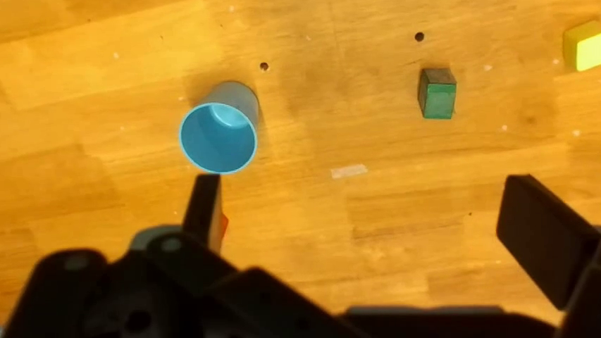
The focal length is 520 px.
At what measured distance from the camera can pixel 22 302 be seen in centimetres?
9.2

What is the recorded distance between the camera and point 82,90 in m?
0.611

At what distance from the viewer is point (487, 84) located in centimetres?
56.0

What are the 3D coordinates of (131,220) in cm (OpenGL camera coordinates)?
(-23.6, -7.1, -71.0)

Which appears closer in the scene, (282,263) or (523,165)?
(523,165)

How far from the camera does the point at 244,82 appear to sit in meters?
0.585

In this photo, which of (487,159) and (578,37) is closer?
(578,37)

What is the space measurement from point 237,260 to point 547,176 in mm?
408

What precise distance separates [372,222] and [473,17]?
0.275 m

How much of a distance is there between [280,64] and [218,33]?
0.076m

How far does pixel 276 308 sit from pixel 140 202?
0.640 m

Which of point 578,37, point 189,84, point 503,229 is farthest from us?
point 189,84

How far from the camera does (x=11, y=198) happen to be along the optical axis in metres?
0.710

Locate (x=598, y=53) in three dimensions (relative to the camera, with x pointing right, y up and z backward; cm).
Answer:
(28.4, 11.0, -50.7)

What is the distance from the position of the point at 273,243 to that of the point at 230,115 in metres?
0.203

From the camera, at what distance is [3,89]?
0.623m

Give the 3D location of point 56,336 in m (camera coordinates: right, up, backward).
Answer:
(-0.040, -0.028, -0.084)

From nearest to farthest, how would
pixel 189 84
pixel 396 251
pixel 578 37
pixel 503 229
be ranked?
pixel 503 229 → pixel 578 37 → pixel 189 84 → pixel 396 251

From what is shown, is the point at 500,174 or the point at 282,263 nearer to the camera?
the point at 500,174

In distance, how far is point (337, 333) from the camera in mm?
83

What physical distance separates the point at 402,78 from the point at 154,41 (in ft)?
0.911

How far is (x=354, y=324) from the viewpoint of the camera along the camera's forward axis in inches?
3.76

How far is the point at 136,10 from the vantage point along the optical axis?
1.809ft
